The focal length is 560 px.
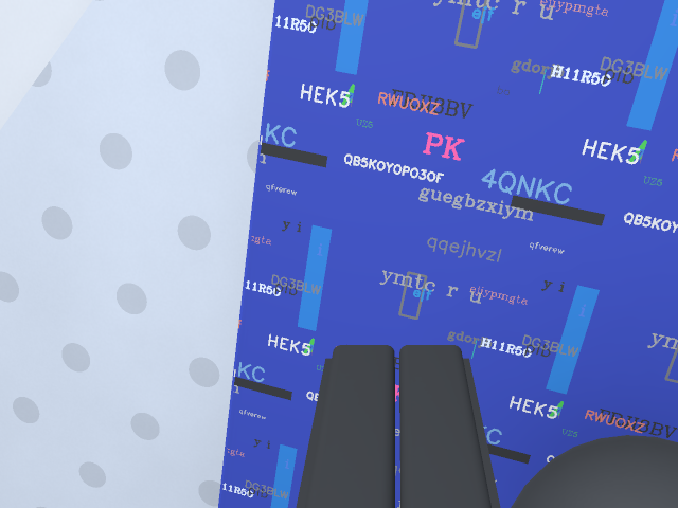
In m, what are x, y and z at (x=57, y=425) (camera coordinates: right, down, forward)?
(-0.088, 0.054, 0.185)

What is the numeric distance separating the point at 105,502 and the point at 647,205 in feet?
0.599

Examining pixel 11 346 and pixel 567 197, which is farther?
pixel 11 346

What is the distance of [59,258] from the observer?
0.167 metres

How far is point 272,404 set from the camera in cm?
14.3

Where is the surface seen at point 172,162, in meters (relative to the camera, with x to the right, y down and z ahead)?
(-0.043, -0.024, 0.150)

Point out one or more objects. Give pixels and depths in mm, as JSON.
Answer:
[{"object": "book", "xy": [547, 228], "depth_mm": 114}]

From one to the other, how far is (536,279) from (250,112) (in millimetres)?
79

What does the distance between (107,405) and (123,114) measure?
0.088 metres

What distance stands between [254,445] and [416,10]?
0.363ft

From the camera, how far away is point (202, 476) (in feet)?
0.578

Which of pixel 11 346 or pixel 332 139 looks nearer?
pixel 332 139

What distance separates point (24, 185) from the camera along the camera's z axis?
0.536 feet

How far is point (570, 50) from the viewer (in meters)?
0.104

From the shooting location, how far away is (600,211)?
0.111 m

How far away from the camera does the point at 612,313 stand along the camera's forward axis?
115 mm

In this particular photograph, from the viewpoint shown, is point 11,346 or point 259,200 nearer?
point 259,200

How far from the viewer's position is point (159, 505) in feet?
0.603
